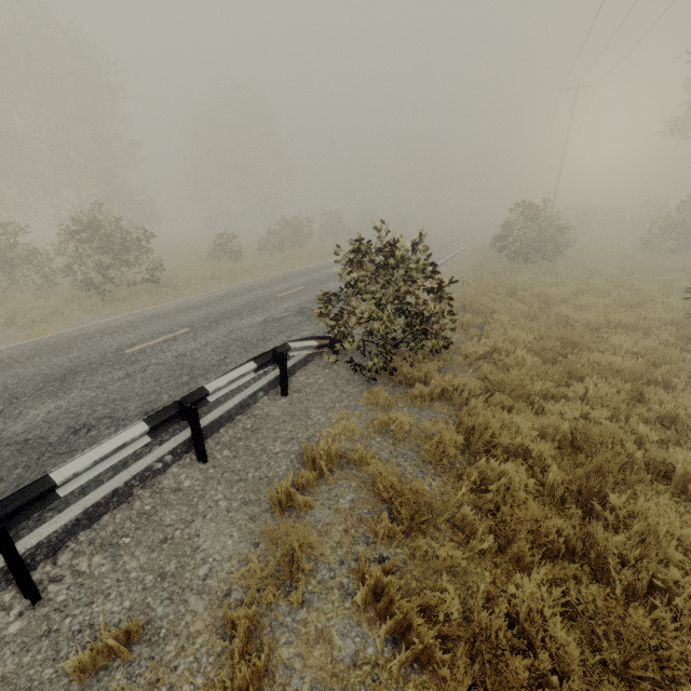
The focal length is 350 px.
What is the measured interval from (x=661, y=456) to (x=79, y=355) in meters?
10.5

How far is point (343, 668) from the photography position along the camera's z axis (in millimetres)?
2543

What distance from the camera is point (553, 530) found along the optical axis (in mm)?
3461

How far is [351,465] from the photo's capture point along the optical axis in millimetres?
4551

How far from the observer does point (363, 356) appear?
7953 millimetres

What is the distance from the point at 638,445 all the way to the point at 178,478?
631 centimetres

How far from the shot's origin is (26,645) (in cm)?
272

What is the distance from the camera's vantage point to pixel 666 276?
1389 cm

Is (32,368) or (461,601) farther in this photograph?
(32,368)

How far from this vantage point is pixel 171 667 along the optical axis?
2.56 meters

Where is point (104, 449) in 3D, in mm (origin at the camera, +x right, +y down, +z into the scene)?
(-2554, 1103, 3656)

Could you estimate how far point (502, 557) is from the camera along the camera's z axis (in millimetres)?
3494

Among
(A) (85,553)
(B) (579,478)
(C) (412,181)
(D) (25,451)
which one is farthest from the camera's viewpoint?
(C) (412,181)

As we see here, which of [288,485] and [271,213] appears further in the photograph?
[271,213]

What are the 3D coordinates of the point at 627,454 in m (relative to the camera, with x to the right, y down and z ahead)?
(3.71, 1.43, 4.54)

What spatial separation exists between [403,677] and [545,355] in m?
6.67

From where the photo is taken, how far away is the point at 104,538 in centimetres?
358

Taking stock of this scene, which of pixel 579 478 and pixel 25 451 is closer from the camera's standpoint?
pixel 579 478

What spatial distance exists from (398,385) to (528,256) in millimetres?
17472

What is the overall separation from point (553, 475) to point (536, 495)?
0.32 metres

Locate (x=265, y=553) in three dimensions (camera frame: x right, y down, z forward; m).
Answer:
(-0.75, 1.94, 3.22)

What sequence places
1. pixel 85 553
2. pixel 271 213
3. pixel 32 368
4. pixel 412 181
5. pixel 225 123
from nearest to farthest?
pixel 85 553, pixel 32 368, pixel 225 123, pixel 271 213, pixel 412 181

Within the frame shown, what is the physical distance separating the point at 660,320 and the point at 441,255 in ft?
50.5
